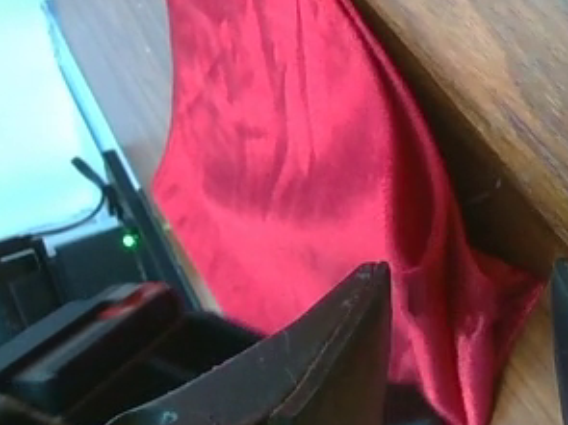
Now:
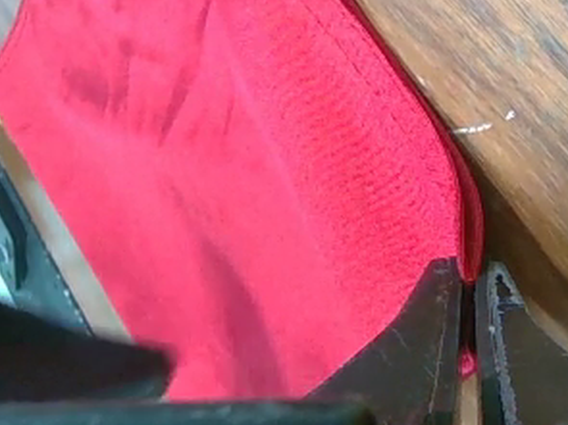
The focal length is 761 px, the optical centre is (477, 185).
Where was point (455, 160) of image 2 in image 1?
[467, 226]
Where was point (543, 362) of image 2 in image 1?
on the gripper
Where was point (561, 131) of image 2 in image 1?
[534, 194]
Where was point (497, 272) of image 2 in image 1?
on the gripper
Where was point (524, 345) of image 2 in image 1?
on the gripper
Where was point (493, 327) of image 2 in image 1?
on the gripper
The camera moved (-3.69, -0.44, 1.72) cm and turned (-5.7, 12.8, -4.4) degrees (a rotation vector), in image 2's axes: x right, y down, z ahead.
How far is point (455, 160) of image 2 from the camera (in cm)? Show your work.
Match in image 1: (467, 226)
Lens distortion: small
Without the rotation = (467, 226) rotated by (5.7, -12.8, 4.4) degrees = (293, 142)
Shift in x = 293 − 455 = -162 px
Pixels from centre = 293 − 477 = -184 px
Depth = (focal length × move right − pixels from centre × move ahead) ÷ shift = (761 × (-3.69) − (-184) × 1.72) ÷ (-162) = (-2808.09 − (-316.48)) ÷ (-162) = -2491.61 ÷ (-162) = 15.4 cm
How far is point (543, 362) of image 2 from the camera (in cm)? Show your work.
Match in image 1: it moves with the camera, so can't triangulate
Estimated depth ≈ 9.4 cm
